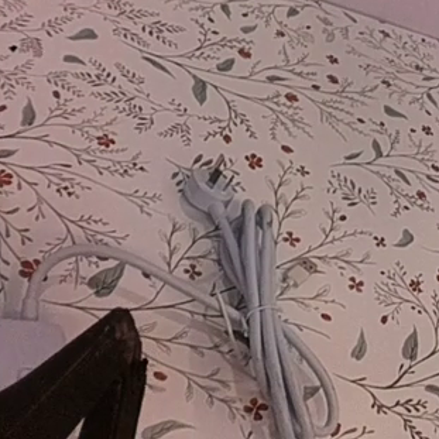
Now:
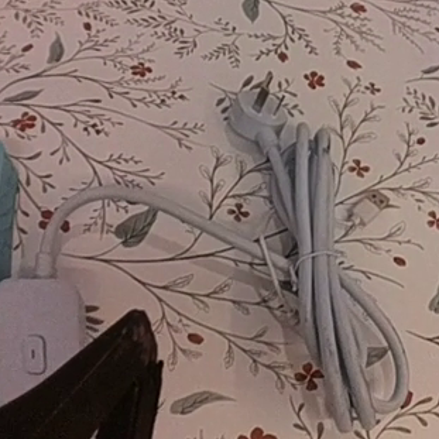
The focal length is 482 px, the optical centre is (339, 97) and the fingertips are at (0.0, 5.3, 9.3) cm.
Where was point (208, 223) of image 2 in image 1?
[169, 280]
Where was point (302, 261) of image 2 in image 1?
[252, 313]
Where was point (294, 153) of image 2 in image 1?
[241, 224]
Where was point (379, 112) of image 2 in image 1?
[307, 191]
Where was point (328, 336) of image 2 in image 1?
[276, 374]
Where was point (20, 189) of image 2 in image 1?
[0, 240]
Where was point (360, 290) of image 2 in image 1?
[298, 338]
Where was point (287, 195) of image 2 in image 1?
[236, 259]
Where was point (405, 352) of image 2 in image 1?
[335, 390]
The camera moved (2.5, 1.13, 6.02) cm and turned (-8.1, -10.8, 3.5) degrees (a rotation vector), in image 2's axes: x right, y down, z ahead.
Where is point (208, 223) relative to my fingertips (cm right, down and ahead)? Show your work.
Match in image 1: (169, 280)
Lens distortion: too large to triangulate
Depth by eye: about 25.7 cm
Right of the camera: about -7.4 cm
Down from the camera: about 7.1 cm
Offset = (right, down, depth) - fingertips = (-7.4, 7.1, 25.7) - (0.0, 5.3, 9.3) = (-7.4, 1.8, 16.4) cm
If I closed now, would that point be between the fingertips? no
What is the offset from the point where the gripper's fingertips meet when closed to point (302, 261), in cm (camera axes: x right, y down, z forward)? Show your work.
Match in image 1: (252, 313)
Lens distortion: too large to triangulate
Depth by eye: about 22.9 cm
Right of the camera: about -1.8 cm
Down from the camera: about 8.1 cm
Offset = (right, down, depth) - fingertips = (-1.8, 8.1, 22.9) - (0.0, 5.3, 9.3) = (-1.8, 2.8, 13.6) cm
If I closed now, would that point be between the fingertips? no
